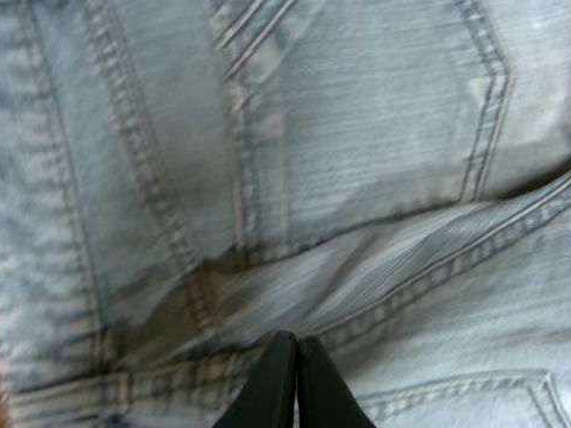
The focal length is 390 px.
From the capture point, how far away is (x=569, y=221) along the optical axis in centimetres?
18.2

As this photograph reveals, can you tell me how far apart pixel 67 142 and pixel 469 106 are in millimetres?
174

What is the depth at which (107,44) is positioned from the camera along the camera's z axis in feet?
0.512

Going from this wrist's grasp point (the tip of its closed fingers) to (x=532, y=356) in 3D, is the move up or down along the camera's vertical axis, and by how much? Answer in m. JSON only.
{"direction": "down", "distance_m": 0.035}

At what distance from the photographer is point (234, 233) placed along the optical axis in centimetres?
16.9

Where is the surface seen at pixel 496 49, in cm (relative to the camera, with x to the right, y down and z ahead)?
(9.6, -7.5, 17.2)

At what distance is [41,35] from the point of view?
0.505ft

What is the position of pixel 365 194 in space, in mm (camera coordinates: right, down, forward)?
(36, -9, 173)

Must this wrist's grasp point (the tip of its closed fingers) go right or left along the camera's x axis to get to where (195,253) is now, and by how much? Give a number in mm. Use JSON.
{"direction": "left", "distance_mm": 41}

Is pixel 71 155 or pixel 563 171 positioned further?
pixel 563 171

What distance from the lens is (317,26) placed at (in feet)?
0.538

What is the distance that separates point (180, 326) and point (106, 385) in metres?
0.039

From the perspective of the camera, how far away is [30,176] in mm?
156

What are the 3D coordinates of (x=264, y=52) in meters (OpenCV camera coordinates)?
(-0.009, -0.068, 0.163)

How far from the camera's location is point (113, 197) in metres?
0.161

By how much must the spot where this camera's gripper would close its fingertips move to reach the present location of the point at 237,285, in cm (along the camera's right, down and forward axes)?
(-2.3, -0.3, 7.4)

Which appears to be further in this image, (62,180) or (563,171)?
(563,171)

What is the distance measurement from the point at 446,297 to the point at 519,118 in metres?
0.091

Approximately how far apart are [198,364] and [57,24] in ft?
0.488

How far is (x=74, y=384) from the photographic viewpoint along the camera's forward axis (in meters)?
0.163

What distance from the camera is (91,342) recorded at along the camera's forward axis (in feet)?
0.537

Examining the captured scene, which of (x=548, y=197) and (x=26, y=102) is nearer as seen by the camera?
(x=26, y=102)

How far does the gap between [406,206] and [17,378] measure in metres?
0.181

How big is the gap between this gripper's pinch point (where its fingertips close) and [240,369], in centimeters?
8.1

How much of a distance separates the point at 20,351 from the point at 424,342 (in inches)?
6.81
